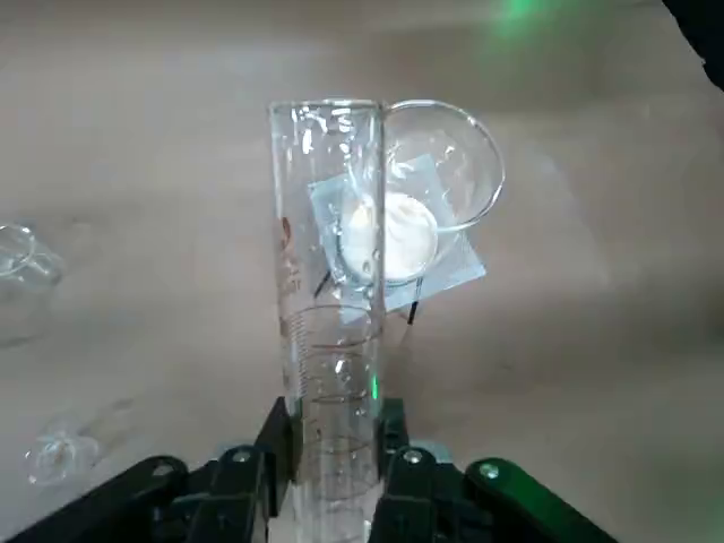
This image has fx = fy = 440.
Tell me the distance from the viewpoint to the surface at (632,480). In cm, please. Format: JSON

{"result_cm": 47.1}

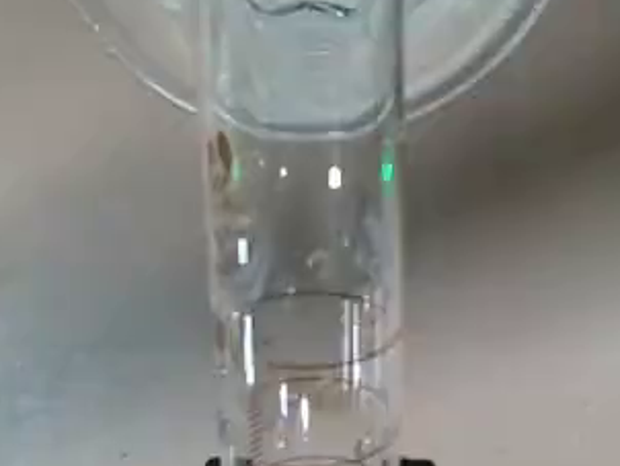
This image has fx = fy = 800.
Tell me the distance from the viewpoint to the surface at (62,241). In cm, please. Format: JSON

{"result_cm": 43.4}

